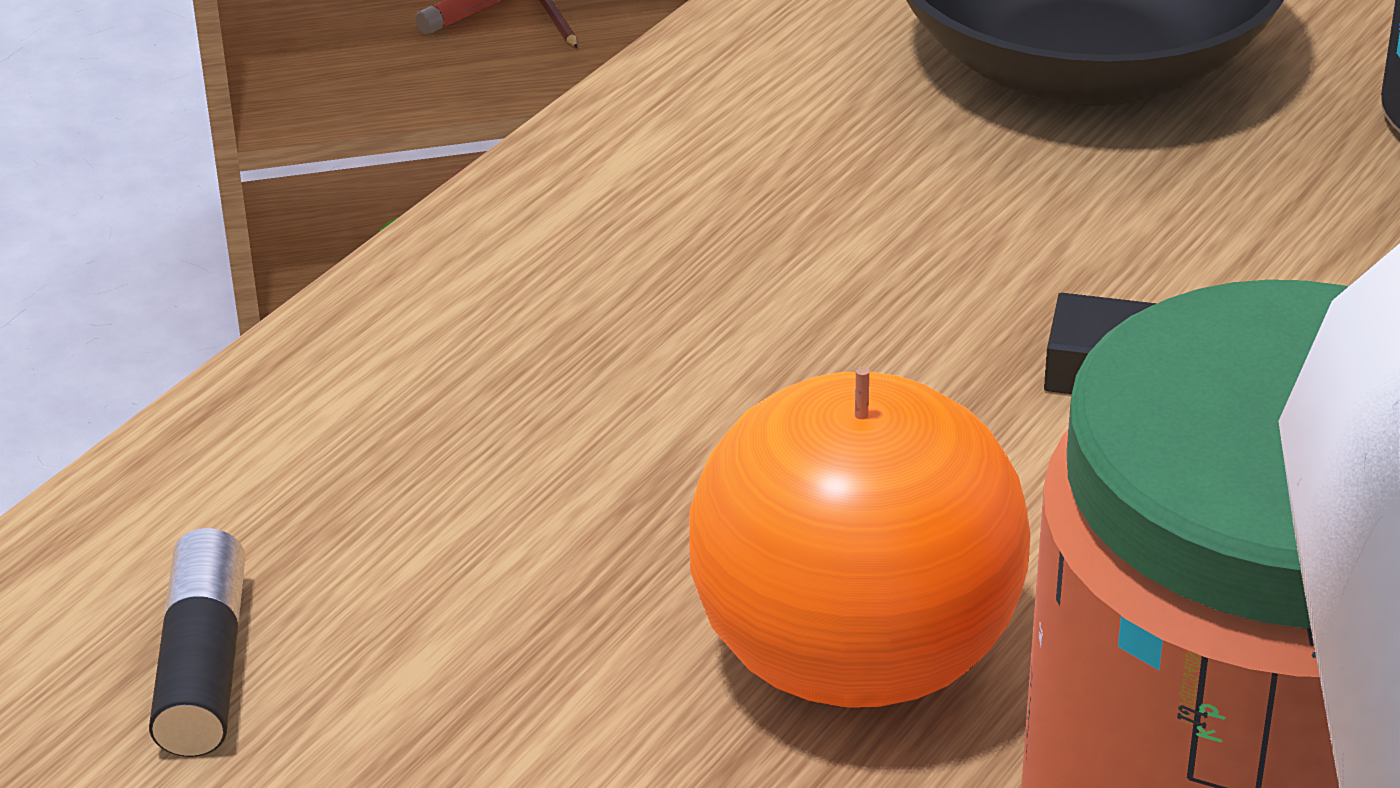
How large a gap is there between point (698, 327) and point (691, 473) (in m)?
0.052

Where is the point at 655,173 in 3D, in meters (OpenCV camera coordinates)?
(-0.011, -0.053, 0.691)

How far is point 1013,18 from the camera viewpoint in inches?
29.08

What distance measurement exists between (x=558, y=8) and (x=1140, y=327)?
1738mm

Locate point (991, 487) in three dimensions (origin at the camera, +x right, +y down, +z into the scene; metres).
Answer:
(0.053, 0.017, 0.518)

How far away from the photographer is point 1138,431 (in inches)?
17.51

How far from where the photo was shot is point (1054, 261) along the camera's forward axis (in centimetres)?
65.9

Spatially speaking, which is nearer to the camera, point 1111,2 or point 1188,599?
point 1188,599

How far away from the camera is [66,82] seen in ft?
8.121

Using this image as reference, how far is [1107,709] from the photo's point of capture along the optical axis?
45.4 centimetres

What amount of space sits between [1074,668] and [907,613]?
0.181 feet

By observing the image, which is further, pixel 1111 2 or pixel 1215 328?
pixel 1111 2

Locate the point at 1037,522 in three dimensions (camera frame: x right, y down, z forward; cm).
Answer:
(6.9, 2.6, 58.6)

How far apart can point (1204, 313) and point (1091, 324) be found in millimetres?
148

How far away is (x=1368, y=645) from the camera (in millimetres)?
333

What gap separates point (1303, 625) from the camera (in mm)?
428

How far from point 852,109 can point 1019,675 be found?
0.206 m

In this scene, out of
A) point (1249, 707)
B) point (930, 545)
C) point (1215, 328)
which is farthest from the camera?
point (930, 545)

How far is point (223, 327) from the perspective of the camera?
2187 millimetres

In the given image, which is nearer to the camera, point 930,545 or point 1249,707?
point 1249,707

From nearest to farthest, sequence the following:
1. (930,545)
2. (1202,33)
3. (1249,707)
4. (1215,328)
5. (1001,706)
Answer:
(1249,707) → (1215,328) → (930,545) → (1001,706) → (1202,33)

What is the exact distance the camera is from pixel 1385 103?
2.290 ft

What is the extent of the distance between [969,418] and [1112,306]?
0.343 feet
